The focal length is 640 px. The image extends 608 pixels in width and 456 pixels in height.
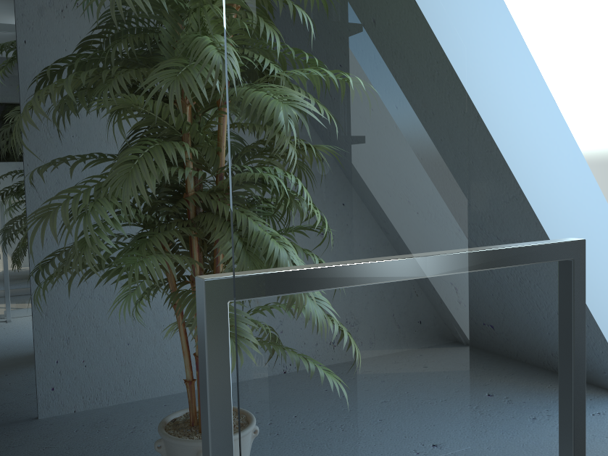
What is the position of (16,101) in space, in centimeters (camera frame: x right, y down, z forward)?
(-116, -51, 256)

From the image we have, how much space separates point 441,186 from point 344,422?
29cm

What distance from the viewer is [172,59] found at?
1.46 meters

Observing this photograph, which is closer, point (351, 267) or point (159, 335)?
point (351, 267)

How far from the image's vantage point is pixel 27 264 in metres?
2.61

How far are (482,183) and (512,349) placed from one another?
21 cm

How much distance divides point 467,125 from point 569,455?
0.47 m

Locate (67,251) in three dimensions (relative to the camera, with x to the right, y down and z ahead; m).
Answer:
(-0.70, 0.07, 1.91)

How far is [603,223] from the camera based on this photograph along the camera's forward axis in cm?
88

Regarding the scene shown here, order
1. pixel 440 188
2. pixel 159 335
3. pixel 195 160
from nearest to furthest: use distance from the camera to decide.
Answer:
pixel 440 188 → pixel 195 160 → pixel 159 335

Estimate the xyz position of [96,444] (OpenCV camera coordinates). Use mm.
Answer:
(-769, 804, 2386)

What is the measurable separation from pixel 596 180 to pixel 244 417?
0.57 m

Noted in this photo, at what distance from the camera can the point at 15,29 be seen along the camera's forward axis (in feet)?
8.33

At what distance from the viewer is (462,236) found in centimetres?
76

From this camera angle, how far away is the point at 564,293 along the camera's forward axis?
2.80 ft

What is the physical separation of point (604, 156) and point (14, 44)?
2.37 m

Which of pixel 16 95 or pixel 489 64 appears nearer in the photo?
pixel 489 64

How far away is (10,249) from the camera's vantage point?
2581 millimetres

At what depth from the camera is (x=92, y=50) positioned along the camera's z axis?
1719 millimetres

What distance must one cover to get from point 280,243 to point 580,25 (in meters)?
0.51

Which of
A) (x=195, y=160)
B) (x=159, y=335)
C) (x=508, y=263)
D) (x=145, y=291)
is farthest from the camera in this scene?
(x=159, y=335)

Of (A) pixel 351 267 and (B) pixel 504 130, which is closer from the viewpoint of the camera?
(A) pixel 351 267

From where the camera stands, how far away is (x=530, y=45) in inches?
31.4
